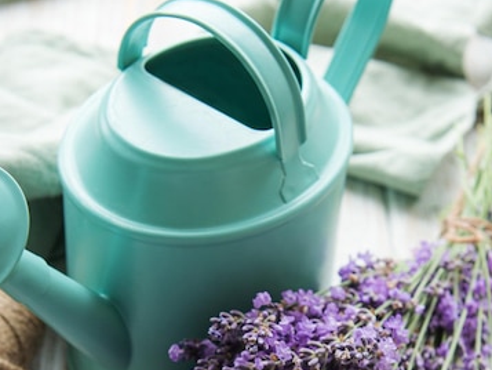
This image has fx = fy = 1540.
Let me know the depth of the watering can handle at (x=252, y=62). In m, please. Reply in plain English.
The range from the camera to the watering can handle at (x=252, y=62) is 0.533 m.
